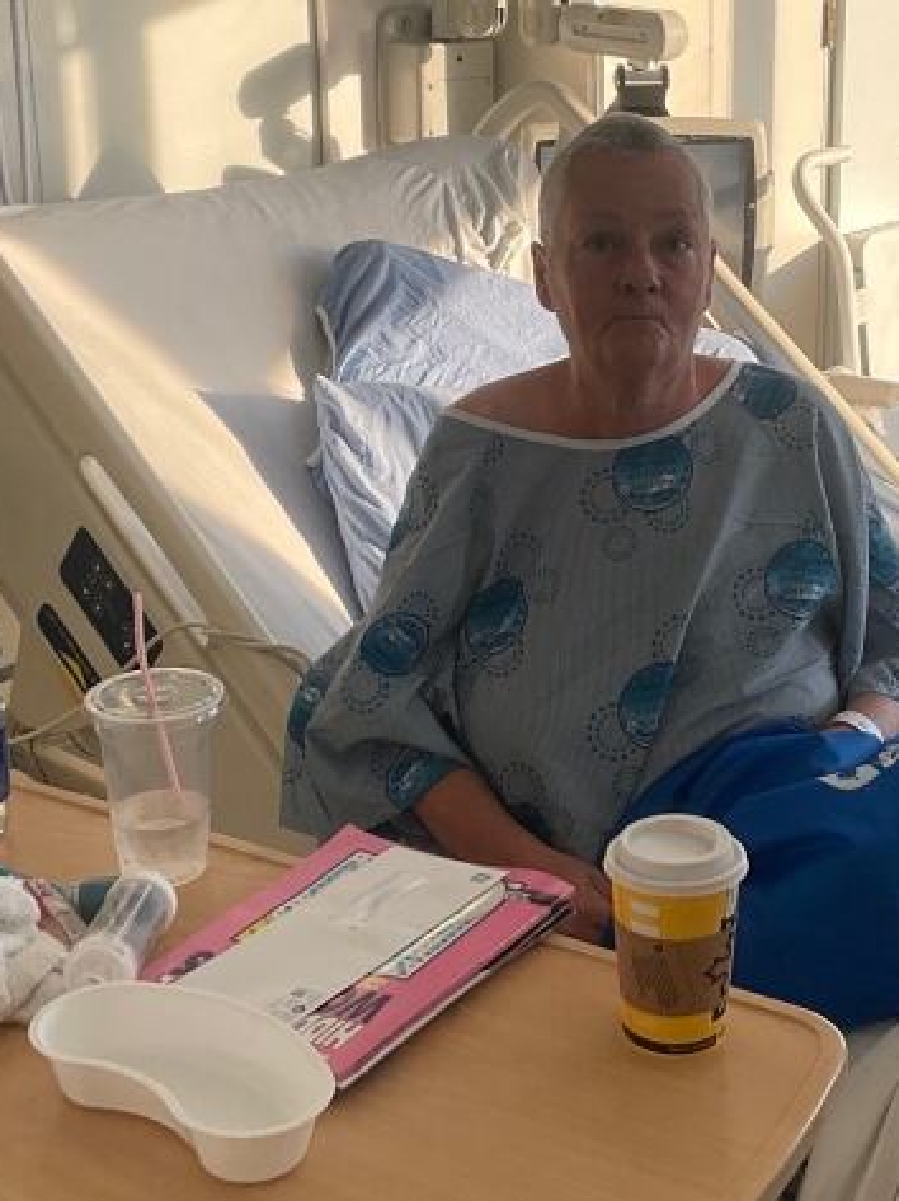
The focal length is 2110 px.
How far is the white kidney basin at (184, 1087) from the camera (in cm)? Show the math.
Endpoints: (39, 1010), (307, 1152)
Actual size ≈ 16.8 cm
Size in the image = √((307 − 39)² + (1152 − 1010)²) = 303 px
Distance from the camera = focal length × actual size ÷ size in the image = 2110 × 16.8 ÷ 303 = 117.0 cm
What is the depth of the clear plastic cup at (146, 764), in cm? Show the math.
Endpoints: (158, 667), (136, 872)
Actual size ≈ 14.6 cm
Size in the image = √((158 − 136)² + (872 − 667)²) = 206 px
Distance from the camera = focal length × actual size ÷ size in the image = 2110 × 14.6 ÷ 206 = 149.5 cm
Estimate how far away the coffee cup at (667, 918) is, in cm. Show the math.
Endpoints: (675, 813), (675, 1053)
Actual size ≈ 13.8 cm
Size in the image = 1053 − 813 = 240 px
Distance from the camera = focal length × actual size ÷ size in the image = 2110 × 13.8 ÷ 240 = 121.3 cm
